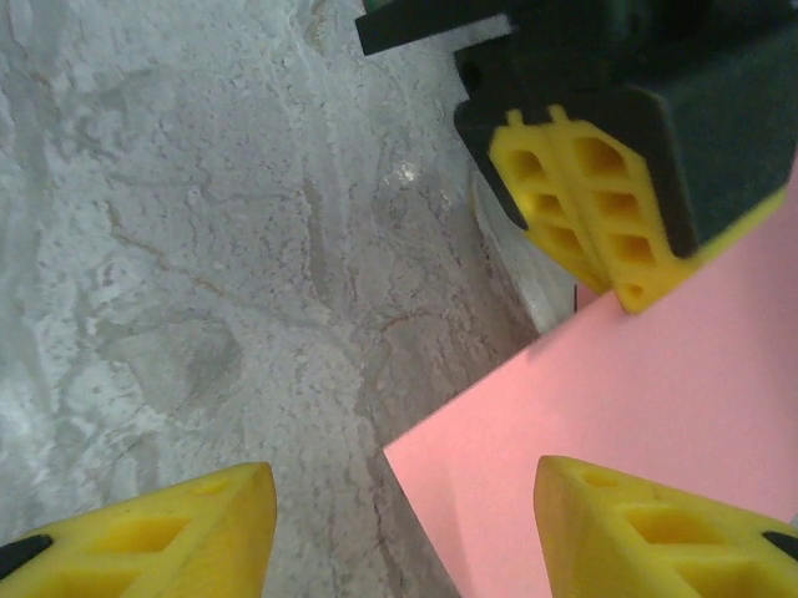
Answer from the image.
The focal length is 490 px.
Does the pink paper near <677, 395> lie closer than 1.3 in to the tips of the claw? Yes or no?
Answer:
No
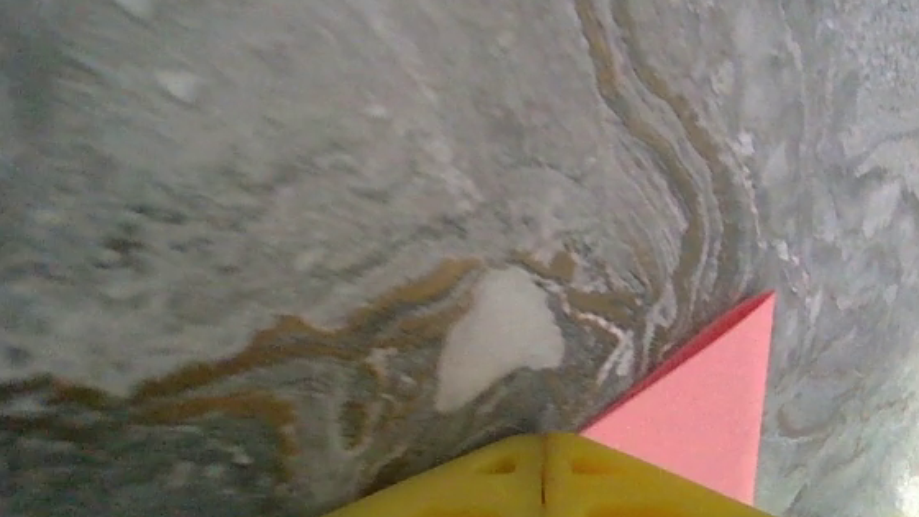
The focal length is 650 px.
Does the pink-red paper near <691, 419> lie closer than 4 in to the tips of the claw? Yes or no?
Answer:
Yes
